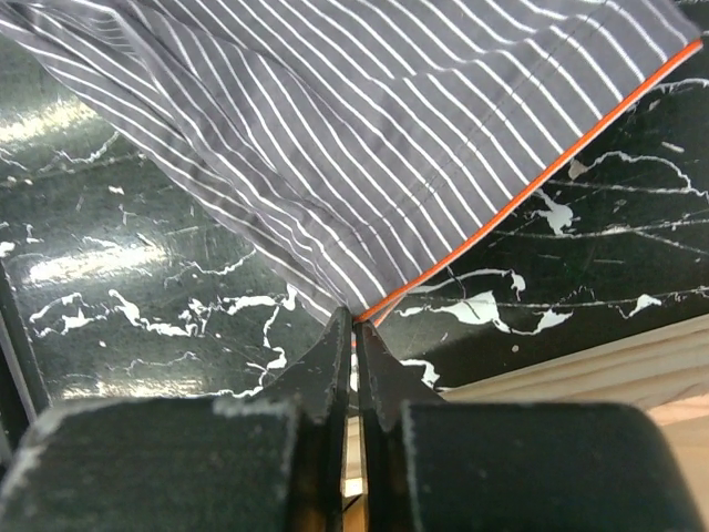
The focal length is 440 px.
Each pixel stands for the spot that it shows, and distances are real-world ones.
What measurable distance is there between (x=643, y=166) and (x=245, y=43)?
6.34 inches

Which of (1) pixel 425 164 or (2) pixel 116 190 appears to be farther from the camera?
(2) pixel 116 190

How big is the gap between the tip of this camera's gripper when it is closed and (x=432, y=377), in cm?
6.2

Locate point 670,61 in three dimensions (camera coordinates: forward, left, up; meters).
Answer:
(0.128, -0.093, 0.062)

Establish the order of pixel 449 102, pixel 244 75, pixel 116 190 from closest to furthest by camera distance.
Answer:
1. pixel 449 102
2. pixel 244 75
3. pixel 116 190

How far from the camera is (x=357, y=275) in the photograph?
0.524 feet

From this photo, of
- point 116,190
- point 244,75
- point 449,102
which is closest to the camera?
point 449,102

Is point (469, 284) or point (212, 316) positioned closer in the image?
point (469, 284)

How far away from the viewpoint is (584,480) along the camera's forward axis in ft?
0.098

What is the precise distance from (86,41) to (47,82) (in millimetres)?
38

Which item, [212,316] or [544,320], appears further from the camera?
[212,316]

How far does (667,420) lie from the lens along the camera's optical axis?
0.547 feet

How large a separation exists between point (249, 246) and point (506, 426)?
7.11 inches

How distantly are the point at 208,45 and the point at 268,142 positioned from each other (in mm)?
48

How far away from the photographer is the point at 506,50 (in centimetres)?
14.8

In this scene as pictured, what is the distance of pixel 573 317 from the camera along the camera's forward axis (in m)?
0.172

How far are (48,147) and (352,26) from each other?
0.545ft

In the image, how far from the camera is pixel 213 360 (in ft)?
0.724

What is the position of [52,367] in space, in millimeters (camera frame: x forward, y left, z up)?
(251, 179, -57)

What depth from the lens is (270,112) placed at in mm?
175

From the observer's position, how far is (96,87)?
0.634ft

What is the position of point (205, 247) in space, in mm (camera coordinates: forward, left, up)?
(207, 73, 11)

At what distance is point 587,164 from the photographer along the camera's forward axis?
0.159 meters

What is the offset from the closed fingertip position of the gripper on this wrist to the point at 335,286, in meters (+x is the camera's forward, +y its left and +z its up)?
(0.015, 0.007, 0.013)

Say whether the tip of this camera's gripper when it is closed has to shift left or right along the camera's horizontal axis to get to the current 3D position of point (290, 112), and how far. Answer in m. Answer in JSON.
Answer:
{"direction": "left", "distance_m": 0.025}

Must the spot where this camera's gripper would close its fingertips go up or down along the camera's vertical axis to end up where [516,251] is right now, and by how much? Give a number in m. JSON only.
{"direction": "up", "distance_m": 0.027}

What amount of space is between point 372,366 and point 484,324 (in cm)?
9.8
